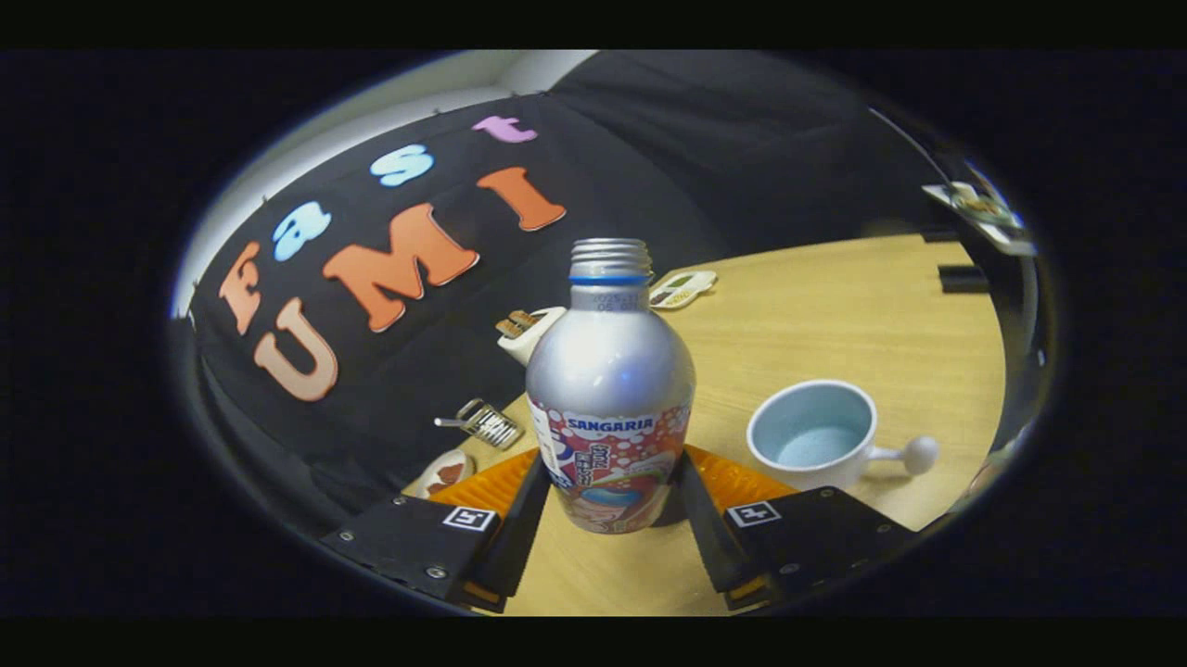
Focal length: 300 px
If a robot asked for the rightmost of the white ceramic cup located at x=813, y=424 and the bottle located at x=612, y=376 picked the white ceramic cup, did it make a mistake?
A) yes
B) no
B
In a left-right mirrored copy of the photo, which side of the bottle located at x=612, y=376 is the white ceramic cup on, left or right?
A) right
B) left
B
If this were one lens of a stereo pair, which would show the smaller disparity between left and right images: the bottle located at x=612, y=376 or the white ceramic cup?
A) the bottle
B) the white ceramic cup
B
